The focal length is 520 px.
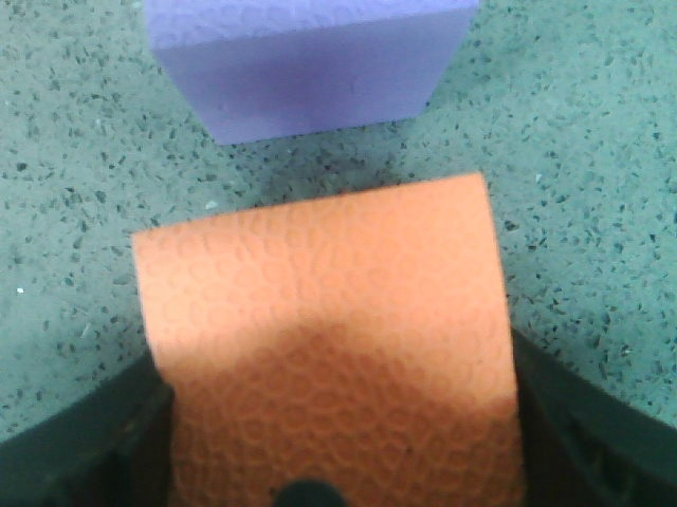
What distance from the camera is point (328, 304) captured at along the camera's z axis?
0.281ft

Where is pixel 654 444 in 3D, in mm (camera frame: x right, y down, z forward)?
(40, 28, 67)

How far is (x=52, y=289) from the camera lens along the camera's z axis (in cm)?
14.3

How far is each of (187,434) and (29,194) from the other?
0.10 meters

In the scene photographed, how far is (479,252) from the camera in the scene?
8.7cm

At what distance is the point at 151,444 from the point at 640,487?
0.07m

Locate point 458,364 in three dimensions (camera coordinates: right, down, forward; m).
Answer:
(0.020, 0.022, 0.086)

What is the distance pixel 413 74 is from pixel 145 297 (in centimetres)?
7.4

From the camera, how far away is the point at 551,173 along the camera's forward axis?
0.15 m

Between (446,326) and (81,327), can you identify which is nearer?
(446,326)

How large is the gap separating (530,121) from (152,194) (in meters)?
0.11

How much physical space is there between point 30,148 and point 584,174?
0.16 metres

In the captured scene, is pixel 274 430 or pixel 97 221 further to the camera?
pixel 97 221

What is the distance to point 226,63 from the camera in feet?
0.32

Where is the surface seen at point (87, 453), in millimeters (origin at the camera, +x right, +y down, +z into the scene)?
(-32, 28, 66)

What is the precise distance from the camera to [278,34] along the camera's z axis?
9.1 cm

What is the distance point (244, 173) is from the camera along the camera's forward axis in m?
0.15

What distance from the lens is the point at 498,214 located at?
0.485 feet

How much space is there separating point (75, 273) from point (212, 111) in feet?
0.20

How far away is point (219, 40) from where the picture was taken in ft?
0.30
